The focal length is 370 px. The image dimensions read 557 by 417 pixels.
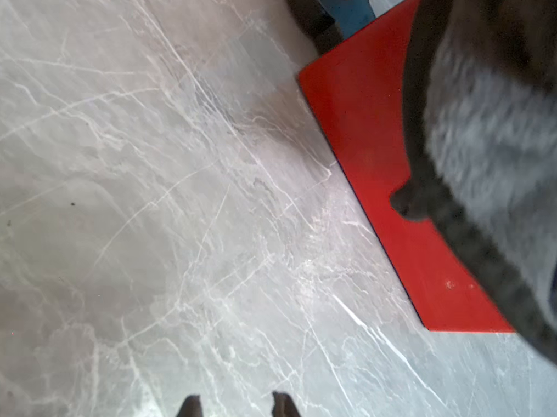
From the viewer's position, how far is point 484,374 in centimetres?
29.9

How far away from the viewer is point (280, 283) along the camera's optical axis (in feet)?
0.61

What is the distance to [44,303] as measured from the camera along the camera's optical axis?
11.7 cm

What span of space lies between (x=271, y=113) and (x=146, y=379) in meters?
0.13

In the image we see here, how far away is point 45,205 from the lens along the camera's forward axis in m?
0.12

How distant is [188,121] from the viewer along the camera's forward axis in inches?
6.49

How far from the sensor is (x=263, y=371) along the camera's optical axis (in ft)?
0.56

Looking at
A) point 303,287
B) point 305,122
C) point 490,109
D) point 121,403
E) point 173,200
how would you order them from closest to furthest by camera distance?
point 490,109 < point 121,403 < point 173,200 < point 303,287 < point 305,122

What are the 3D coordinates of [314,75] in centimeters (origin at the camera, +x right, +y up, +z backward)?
(1.9, 7.0, -21.0)

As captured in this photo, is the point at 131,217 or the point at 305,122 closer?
the point at 131,217

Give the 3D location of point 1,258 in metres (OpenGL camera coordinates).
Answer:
(-0.090, -0.015, -0.111)

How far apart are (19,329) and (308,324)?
12.9 cm

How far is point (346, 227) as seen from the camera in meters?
0.22

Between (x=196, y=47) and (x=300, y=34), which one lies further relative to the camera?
(x=300, y=34)

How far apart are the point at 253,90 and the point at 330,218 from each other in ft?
0.26

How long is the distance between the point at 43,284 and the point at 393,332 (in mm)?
197

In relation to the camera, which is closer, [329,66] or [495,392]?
[329,66]

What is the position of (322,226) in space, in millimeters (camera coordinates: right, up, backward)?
(24, -9, -212)

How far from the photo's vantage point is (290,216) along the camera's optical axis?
196 millimetres

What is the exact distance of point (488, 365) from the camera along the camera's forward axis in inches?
12.02

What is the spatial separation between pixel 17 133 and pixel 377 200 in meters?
0.18

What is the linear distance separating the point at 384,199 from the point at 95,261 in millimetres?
162

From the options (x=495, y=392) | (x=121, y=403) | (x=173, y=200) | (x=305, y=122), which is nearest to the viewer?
(x=121, y=403)
